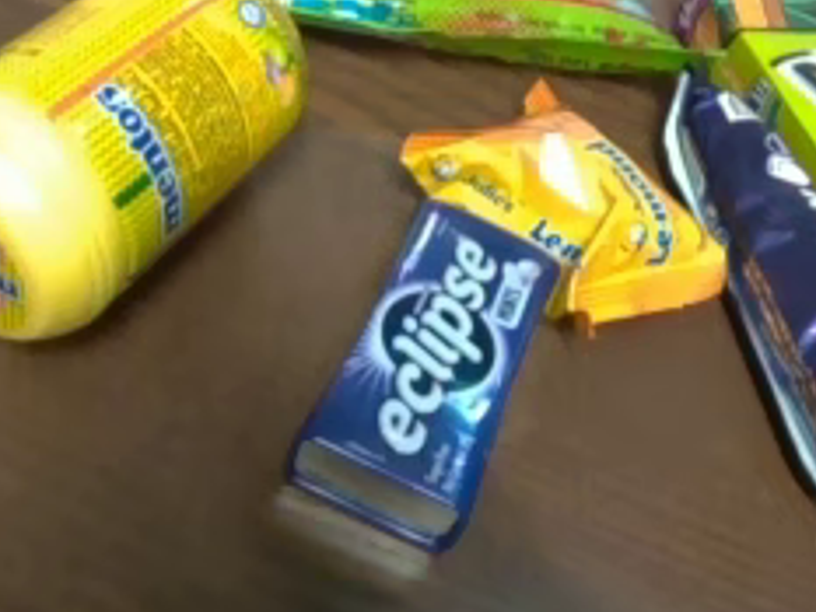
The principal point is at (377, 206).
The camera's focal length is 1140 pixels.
What would the coordinates of the blue packet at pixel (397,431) be in the camera's reference frame (x right, y forward, z up), in mm?
Answer:
4, 237, -47
